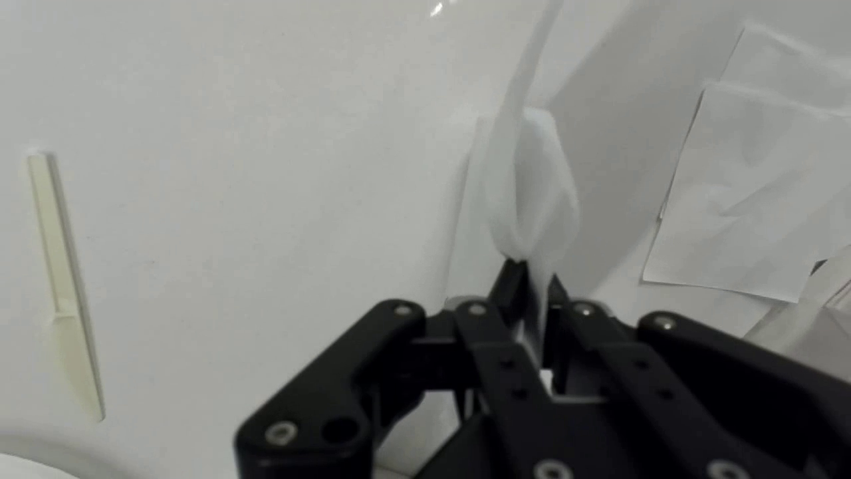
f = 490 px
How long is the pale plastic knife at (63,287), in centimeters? 14.6
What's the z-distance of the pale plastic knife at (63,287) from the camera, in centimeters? 24.8
